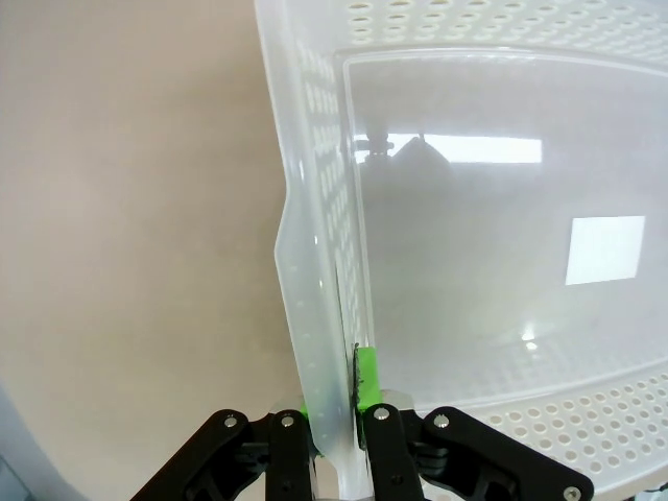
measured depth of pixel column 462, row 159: 18 cm
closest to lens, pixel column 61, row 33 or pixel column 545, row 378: pixel column 61, row 33
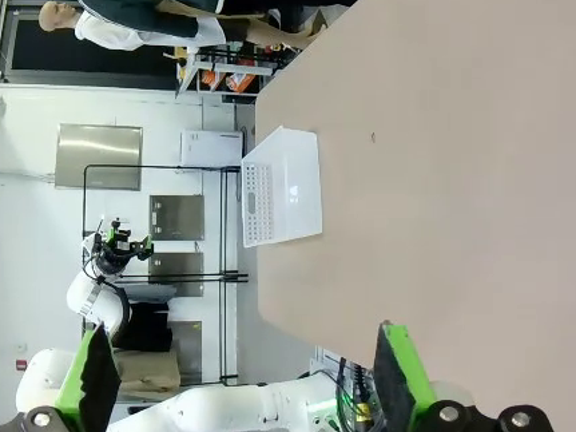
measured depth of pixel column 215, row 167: 415 cm
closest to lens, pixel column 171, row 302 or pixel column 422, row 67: pixel column 422, row 67
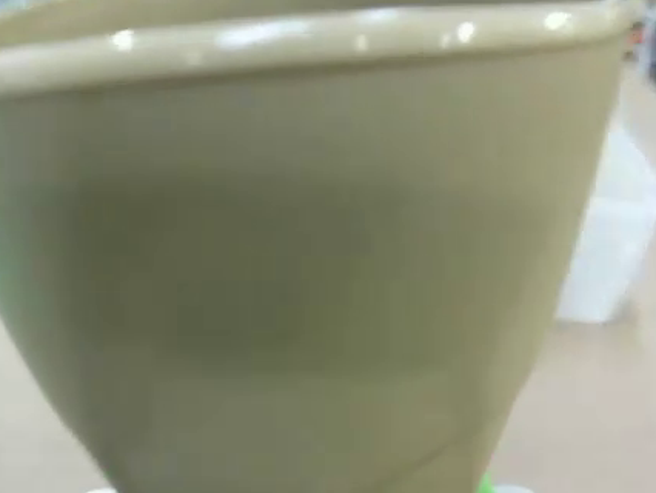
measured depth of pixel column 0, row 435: 22 cm
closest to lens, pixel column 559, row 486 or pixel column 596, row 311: pixel column 559, row 486
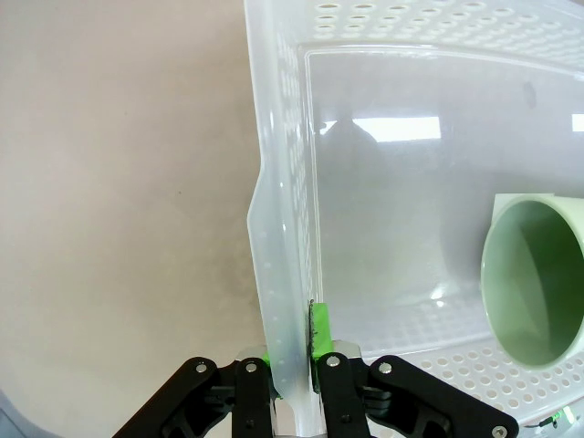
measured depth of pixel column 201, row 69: 15 cm
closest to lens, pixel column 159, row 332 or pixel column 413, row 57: pixel column 413, row 57
